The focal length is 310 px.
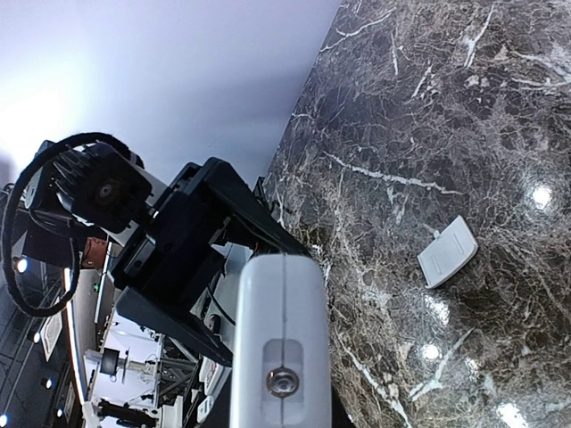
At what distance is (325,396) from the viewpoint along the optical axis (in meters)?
0.043

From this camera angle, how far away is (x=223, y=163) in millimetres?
188

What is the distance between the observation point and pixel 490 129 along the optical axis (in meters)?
0.179

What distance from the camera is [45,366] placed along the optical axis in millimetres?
3593

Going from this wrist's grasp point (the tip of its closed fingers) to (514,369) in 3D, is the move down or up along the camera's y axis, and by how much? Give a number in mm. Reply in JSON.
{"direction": "down", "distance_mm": 35}

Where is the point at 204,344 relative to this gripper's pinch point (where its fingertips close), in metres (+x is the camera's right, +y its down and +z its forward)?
(-0.041, 0.021, 0.064)

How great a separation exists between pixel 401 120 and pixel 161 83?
0.569 m

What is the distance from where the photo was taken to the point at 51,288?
4.236m

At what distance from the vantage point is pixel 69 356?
432.4 cm

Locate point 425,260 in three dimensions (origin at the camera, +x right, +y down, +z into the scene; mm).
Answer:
(114, 35, 215)

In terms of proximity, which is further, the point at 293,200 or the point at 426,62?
the point at 293,200

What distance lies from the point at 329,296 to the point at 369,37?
1.229 feet

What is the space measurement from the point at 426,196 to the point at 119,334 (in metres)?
4.333

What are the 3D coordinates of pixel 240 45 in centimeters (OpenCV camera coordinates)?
(-8.3, -38.4, 62.0)

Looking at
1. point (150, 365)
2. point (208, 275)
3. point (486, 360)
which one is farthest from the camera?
point (150, 365)

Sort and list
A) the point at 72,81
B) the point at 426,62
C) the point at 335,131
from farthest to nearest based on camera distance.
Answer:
1. the point at 72,81
2. the point at 335,131
3. the point at 426,62

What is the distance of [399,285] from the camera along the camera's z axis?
0.771ft

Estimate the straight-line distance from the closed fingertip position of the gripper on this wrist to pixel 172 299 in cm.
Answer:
13.2

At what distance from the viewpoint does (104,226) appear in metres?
0.143

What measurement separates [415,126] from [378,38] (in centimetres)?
19.5

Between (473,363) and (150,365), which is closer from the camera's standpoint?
(473,363)

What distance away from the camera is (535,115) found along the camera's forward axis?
142 millimetres

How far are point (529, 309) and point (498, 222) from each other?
6.0 centimetres

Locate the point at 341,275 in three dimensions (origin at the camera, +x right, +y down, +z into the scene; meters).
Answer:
(0.070, 0.066, 0.323)

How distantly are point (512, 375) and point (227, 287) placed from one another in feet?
2.420

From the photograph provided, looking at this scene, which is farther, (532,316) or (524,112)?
(524,112)

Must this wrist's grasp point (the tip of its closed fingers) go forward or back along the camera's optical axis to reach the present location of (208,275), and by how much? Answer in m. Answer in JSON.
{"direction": "forward", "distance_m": 0.125}
